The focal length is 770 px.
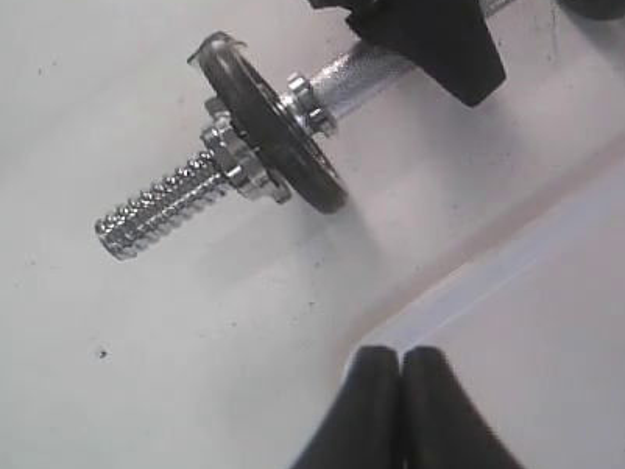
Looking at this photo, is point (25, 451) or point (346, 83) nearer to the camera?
point (346, 83)

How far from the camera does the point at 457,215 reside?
41.1 cm

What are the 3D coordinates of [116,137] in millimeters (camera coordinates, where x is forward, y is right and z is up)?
(478, -117, 58)

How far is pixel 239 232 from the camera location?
43.8cm

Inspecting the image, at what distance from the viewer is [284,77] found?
0.46 metres

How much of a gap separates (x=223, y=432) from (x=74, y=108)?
0.22m

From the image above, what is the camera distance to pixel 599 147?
1.326ft

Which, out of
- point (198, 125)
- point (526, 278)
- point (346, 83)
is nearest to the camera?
point (346, 83)

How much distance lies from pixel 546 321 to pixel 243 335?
16.0 centimetres

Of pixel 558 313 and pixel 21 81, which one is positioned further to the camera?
pixel 21 81

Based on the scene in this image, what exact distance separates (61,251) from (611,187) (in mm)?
311

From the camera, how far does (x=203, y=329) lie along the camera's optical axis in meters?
0.42

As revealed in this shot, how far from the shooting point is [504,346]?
0.38 meters

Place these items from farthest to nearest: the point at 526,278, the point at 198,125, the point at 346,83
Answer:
the point at 198,125
the point at 526,278
the point at 346,83

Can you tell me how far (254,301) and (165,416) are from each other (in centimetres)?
7.5

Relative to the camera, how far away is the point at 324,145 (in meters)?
0.44

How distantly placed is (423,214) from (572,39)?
133mm

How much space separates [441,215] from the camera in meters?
0.41

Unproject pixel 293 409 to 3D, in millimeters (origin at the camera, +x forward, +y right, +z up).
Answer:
(399, -9, -90)

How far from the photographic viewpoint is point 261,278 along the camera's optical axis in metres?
0.43

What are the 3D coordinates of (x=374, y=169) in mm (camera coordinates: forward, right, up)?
(431, 35, 37)

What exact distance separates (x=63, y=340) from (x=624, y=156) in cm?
32.3

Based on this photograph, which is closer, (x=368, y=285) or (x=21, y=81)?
(x=368, y=285)
